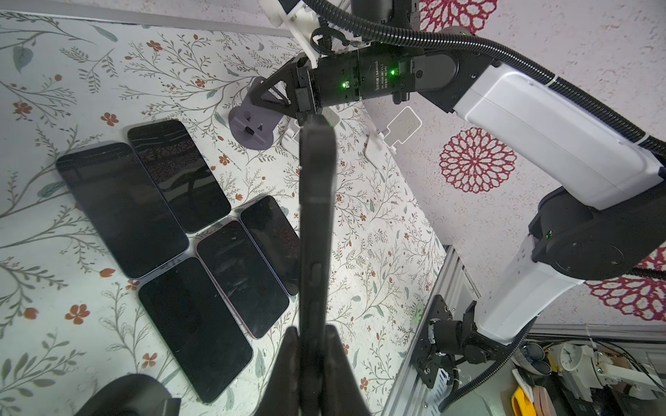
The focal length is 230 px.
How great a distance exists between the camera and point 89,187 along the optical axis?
0.833ft

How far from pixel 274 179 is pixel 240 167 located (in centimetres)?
6.2

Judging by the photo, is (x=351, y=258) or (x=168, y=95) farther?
(x=351, y=258)

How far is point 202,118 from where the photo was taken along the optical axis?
1.215 feet

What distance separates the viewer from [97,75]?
0.302m

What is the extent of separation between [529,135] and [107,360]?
0.478 metres

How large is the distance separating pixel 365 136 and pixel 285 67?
1.287 feet

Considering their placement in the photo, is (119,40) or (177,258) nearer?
(177,258)

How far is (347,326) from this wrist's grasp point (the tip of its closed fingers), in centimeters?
35.2

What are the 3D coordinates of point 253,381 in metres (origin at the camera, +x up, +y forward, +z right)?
(-0.209, 0.297, -0.075)

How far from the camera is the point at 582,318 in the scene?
0.597 metres

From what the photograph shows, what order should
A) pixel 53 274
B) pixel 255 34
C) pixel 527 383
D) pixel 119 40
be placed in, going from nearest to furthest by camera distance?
pixel 53 274 → pixel 119 40 → pixel 255 34 → pixel 527 383

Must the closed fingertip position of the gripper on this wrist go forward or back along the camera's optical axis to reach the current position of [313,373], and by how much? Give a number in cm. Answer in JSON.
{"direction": "back", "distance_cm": 2.5}

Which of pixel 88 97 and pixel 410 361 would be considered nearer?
pixel 88 97

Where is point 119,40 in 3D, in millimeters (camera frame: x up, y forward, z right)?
(223, 333, -276)

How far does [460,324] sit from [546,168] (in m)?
0.361

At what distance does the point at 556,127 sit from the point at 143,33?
1.792 feet

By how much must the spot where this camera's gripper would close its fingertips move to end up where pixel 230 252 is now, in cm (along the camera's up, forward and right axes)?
(-0.9, 22.6, -11.3)

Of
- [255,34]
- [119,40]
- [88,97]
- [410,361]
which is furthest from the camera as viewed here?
[255,34]

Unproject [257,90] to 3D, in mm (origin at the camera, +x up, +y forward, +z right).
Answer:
(156, 336, -80)

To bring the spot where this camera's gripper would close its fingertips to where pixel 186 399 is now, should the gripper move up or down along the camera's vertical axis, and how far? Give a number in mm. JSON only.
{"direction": "down", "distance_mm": 146}

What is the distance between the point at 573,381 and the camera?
2.602 feet

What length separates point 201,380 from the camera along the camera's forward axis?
0.260 m

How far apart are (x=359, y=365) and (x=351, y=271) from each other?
5.77 inches

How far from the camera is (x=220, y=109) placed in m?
0.397

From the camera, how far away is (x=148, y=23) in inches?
14.68

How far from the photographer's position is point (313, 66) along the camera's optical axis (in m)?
0.295
